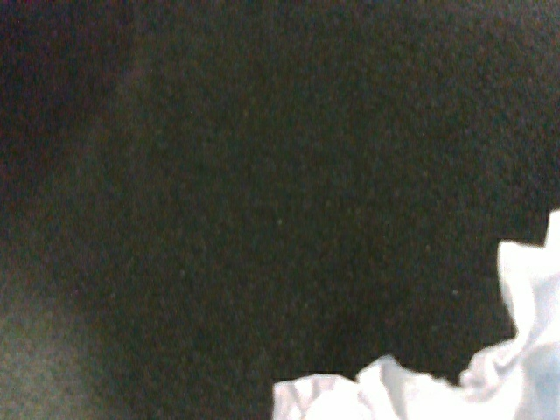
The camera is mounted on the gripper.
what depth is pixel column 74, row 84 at 0.098 m.
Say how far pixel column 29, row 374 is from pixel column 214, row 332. 0.035 m.
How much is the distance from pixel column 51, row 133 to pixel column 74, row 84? 0.010 m.
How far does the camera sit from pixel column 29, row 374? 0.098 m.
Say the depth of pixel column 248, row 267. 0.097 m.
